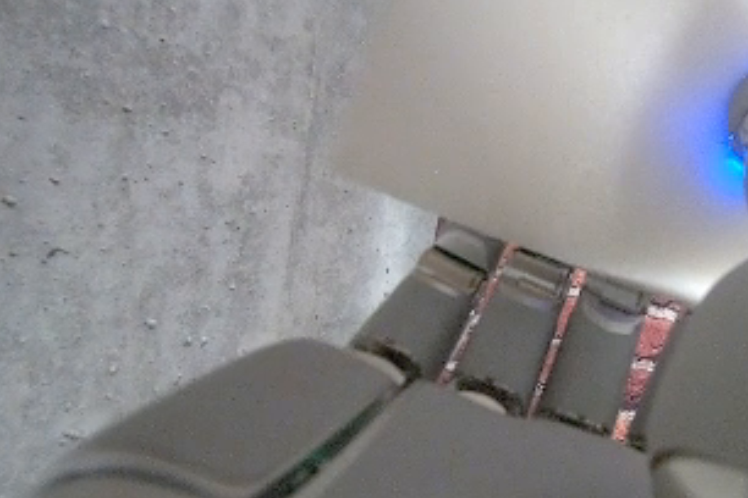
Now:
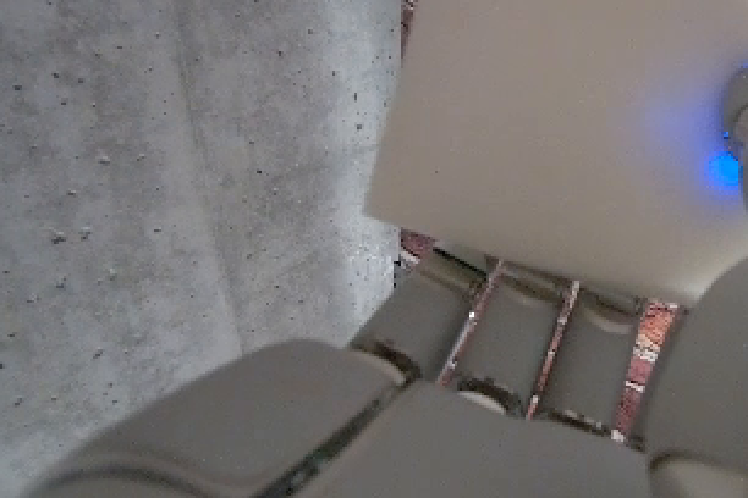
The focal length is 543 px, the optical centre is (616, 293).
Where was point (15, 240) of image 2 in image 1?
[163, 339]
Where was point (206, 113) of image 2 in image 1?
[298, 265]
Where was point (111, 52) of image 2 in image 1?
[259, 212]
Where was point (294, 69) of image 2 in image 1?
[356, 243]
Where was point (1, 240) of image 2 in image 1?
[156, 336]
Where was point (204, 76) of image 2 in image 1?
[303, 238]
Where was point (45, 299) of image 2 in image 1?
[163, 393]
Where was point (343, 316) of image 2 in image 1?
hidden
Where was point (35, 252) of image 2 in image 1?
[171, 351]
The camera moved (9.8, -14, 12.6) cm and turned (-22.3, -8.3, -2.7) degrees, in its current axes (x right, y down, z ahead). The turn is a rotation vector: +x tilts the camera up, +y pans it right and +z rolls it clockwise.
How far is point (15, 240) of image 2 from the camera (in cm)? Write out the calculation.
In image 1: (163, 339)
Lens distortion: small
Corrected for the turn = (163, 339) rotated by (22.3, 8.3, 2.7) degrees = (269, 109)
Parallax in x = 269 − 15 = 254 px
Pixels from centre = 269 − 616 = -347 px
Depth = (focal length × move right − pixels from centre × move ahead) / parallax = (543 × 9.8 − (-347) × 12.6) / 254 = (5321.4 − (-4372.2)) / 254 = 9693.6 / 254 = 38.2 cm
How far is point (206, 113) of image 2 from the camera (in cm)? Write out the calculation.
In image 1: (298, 265)
Lens distortion: small, but non-square pixels can throw off triangulation
Depth by eye ≈ 48.3 cm
